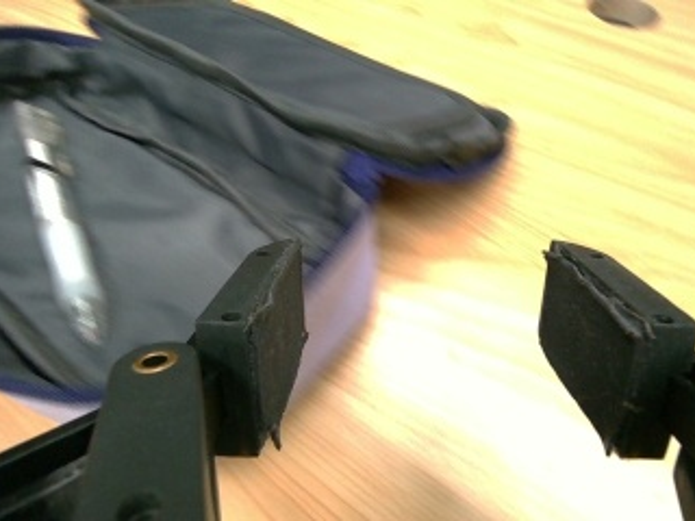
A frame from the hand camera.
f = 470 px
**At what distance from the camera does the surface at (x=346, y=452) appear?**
14.6 cm

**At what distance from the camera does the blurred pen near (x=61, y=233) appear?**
18.4 cm

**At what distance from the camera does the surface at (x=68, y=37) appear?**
23.5 cm

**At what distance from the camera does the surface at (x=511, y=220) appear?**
20.1 cm

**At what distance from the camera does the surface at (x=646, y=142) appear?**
23.1 cm

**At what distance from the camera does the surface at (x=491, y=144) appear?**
19.2 cm

